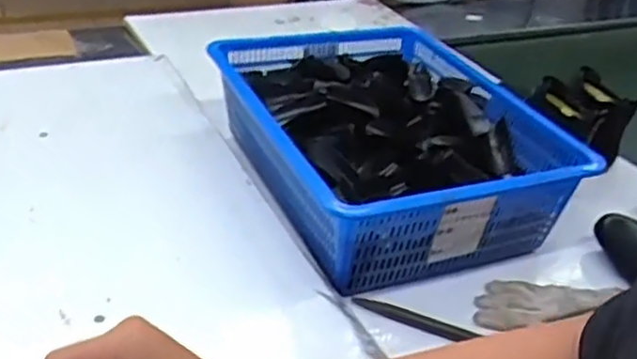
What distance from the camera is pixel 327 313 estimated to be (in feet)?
2.553

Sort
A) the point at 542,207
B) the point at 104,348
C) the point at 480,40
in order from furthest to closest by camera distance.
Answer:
the point at 480,40, the point at 542,207, the point at 104,348

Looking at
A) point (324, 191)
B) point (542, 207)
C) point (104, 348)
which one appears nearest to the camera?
point (104, 348)

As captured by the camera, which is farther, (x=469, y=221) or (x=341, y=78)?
(x=341, y=78)

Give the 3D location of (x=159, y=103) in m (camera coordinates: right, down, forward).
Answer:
(-0.251, -0.119, 1.119)

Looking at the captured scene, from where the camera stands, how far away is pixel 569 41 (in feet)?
6.010

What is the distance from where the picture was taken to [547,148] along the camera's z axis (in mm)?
926

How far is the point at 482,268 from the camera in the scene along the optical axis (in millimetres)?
887

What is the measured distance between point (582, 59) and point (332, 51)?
106.8 centimetres

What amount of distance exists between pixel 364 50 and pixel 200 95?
0.900 ft

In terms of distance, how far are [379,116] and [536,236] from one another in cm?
25.2

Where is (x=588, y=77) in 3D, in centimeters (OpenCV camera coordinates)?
(44.0, -16.6, 116.2)

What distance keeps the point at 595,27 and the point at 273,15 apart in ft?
2.853

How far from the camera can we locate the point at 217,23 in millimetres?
1521

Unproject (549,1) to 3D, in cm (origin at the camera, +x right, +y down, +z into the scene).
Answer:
(72.5, -55.9, 224.3)

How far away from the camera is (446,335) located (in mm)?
784

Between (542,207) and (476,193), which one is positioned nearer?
(476,193)

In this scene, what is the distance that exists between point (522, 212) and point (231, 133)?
17.48 inches

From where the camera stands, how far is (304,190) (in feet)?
2.596

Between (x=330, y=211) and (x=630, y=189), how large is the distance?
662 mm

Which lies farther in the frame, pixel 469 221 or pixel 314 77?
pixel 314 77

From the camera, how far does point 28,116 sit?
1007mm

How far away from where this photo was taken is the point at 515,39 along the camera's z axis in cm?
176.9
